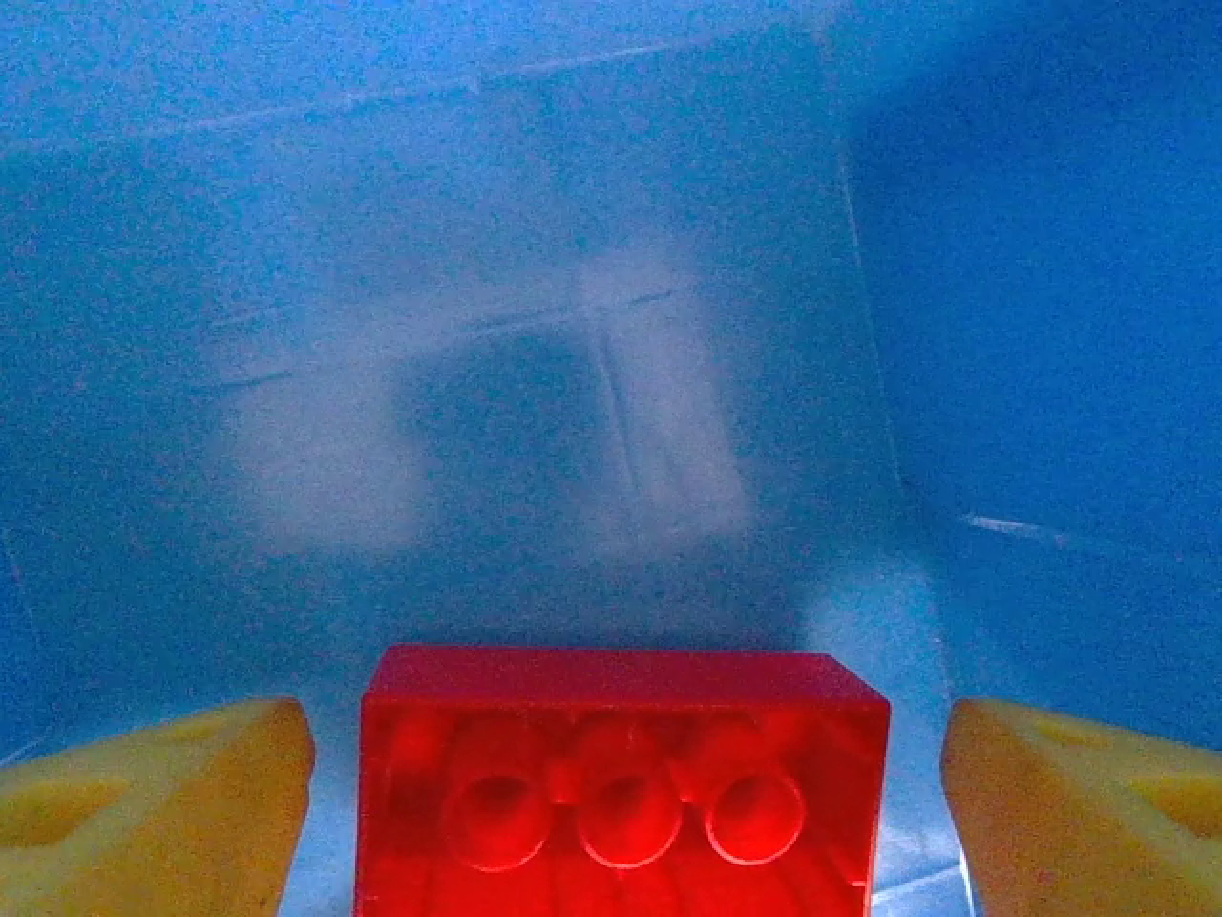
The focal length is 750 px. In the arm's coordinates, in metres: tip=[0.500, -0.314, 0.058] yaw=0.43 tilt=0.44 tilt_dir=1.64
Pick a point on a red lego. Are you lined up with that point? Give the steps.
Red lego: at (541, 782)
Spot straight below the gripper: (630, 741)
Gap right in the image ~ -0.011 m
Gap up in the image ~ -0.004 m
Image right, in the arm's axes = (cos(yaw), sin(yaw)) = (cos(0.43), sin(0.43)) = (0.909, 0.417)
Image up, in the arm's axes = (-sin(yaw), cos(yaw)) = (-0.417, 0.909)
Move = gap right * image right + gap up * image up = -0.011 * (0.909, 0.417) + (-0.004) * (-0.417, 0.909) = (-0.008, -0.008) m
Goal = tip + move = (0.500, -0.314) + (-0.008, -0.008) = (0.492, -0.322) m
Distance to move = sqrt((-0.008)**2 + (-0.008)**2) = 0.011 m
Lined up (within 0.02 m)? 0.011 < 0.02, so yes
